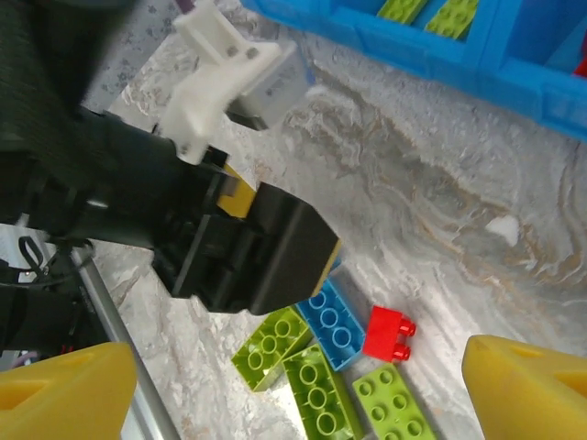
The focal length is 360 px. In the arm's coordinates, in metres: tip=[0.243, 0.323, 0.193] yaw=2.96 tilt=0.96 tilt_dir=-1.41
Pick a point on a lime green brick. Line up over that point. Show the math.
Lime green brick: pixel (392, 410)
Where the gripper would land: (414, 374)
Offset right in the picture ≈ -0.017 m
Offset up in the picture ≈ -0.020 m
Picture right, in the arm's axes = (cos(yaw), sin(yaw)) = (cos(2.96), sin(2.96)) = (-0.984, 0.181)
Picture up, in the arm's axes = (-sin(yaw), cos(yaw)) = (-0.181, -0.984)
Move = offset right × picture right + offset up × picture up = -0.017 × (-0.984, 0.181) + (-0.020) × (-0.181, -0.984) = (0.020, 0.017) m
New position = tip + move = (0.243, 0.323) + (0.020, 0.017) = (0.263, 0.340) m
Distance to move = √(0.020² + 0.017²) = 0.026 m
Lined up before the move (within 0.02 m)? 0.026 ≥ 0.02, so no
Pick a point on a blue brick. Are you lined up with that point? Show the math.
Blue brick: pixel (331, 320)
Where the gripper would land: (414, 374)
Offset right in the picture ≈ -0.049 m
Offset up in the picture ≈ 0.037 m
Picture right, in the arm's axes = (cos(yaw), sin(yaw)) = (cos(2.96), sin(2.96)) = (-0.984, 0.181)
Picture up, in the arm's axes = (-sin(yaw), cos(yaw)) = (-0.181, -0.984)
Move = offset right × picture right + offset up × picture up = -0.049 × (-0.984, 0.181) + 0.037 × (-0.181, -0.984) = (0.042, -0.045) m
New position = tip + move = (0.243, 0.323) + (0.042, -0.045) = (0.285, 0.278) m
Distance to move = √(0.042² + (-0.045)²) = 0.062 m
Lined up (within 0.02 m)? 0.062 ≥ 0.02, so no
